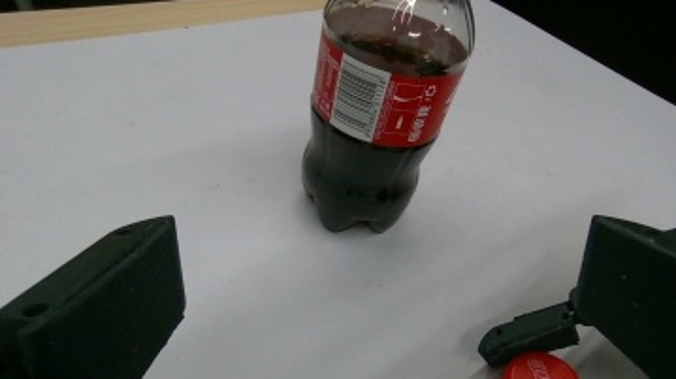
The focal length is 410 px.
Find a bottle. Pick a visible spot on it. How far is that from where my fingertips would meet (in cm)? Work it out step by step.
Where the fingertips would meet: pixel (388, 233), depth ≈ 11.2 cm
Bottle: pixel (394, 42), depth ≈ 15.0 cm
Forward = object depth - fingertip depth = 15.0 - 11.2 = 3.8 cm
Right of the fingertips ≈ 0.6 cm
Down from the fingertips ≈ -7.0 cm
Distance = √(forward² + right² + down²) = √(3.8² + 0.6² + (-7.0)²) = 8.0 cm
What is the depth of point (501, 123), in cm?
32.7
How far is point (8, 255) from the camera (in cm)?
17.7
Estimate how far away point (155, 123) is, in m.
0.25
